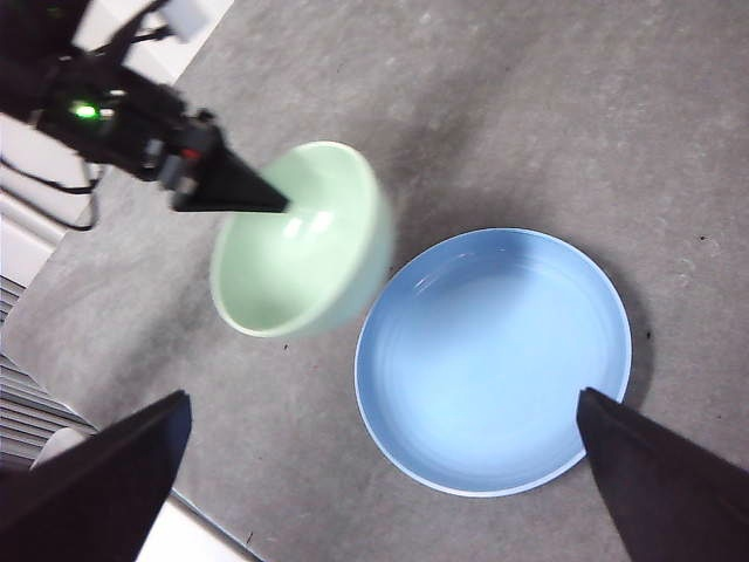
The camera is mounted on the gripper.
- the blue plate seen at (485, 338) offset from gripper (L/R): 3.0 inches to the right
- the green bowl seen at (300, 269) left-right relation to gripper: Left
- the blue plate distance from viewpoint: 15.7 inches
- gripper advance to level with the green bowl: 11.6 inches
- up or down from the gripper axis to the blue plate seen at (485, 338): Down
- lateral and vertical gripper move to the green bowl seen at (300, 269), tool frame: 2.7 inches to the left, 2.9 inches down
